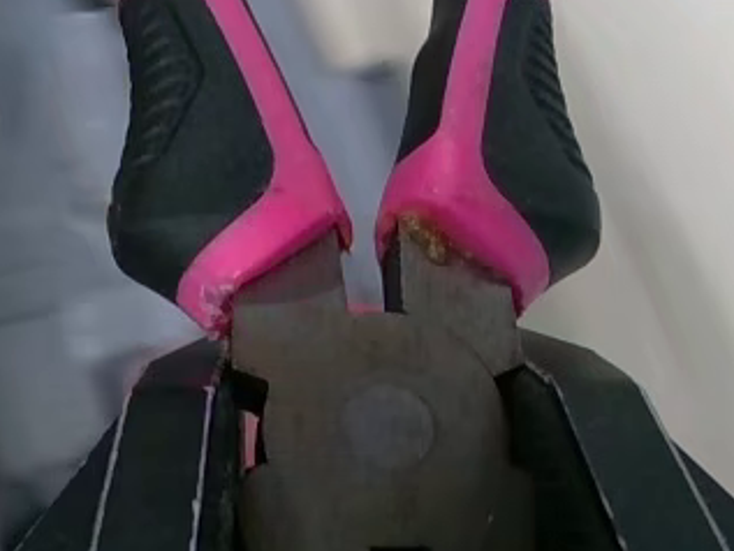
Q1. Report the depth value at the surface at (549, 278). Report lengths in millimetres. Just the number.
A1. 86

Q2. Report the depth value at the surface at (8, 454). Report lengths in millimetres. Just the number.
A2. 185

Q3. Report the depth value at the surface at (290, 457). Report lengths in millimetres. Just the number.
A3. 71

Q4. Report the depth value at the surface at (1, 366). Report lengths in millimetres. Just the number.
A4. 192

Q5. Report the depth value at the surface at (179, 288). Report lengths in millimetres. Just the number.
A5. 77

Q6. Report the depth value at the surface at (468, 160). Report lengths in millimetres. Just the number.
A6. 82

